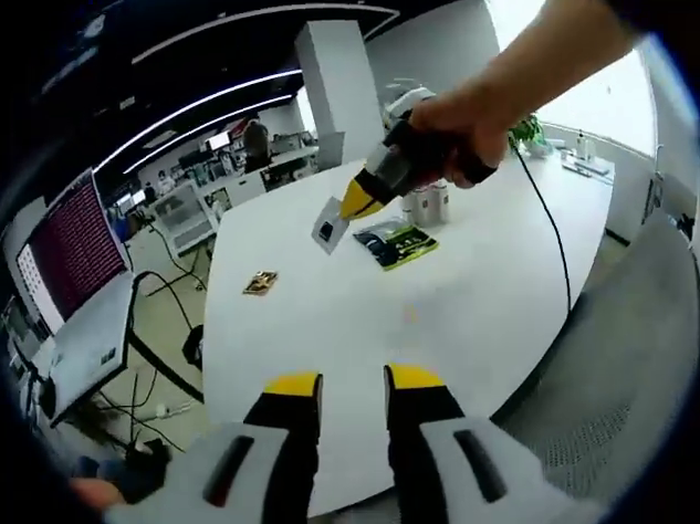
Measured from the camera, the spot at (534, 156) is 82.7 cm away.
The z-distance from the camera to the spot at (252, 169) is 226.0 cm.
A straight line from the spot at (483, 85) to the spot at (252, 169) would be 258.4 cm long.
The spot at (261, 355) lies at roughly 28.8 cm from the camera.
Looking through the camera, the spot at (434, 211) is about 44.1 cm away.
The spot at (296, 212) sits 70.4 cm from the camera.
